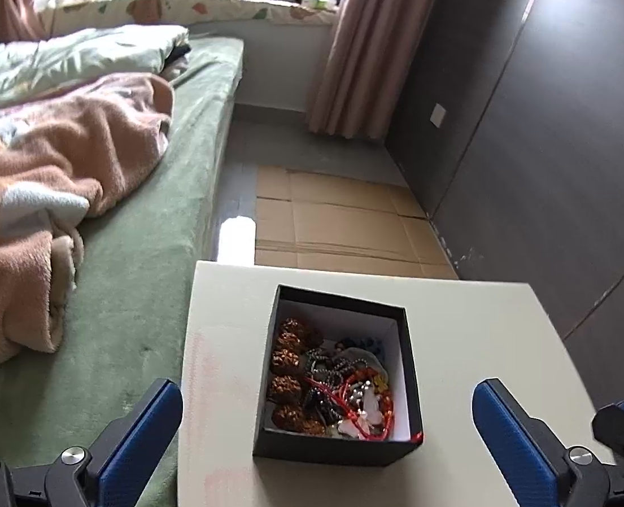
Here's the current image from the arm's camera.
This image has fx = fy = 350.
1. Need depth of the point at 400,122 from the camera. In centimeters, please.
Approximately 166.0 centimeters.
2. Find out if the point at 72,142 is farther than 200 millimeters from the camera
Yes.
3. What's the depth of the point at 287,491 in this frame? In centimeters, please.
Approximately 19.7 centimeters.
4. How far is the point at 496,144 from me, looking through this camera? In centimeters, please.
Approximately 97.0 centimeters.
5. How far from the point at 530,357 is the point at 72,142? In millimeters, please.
Approximately 607 millimeters.
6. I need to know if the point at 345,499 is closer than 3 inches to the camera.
No.
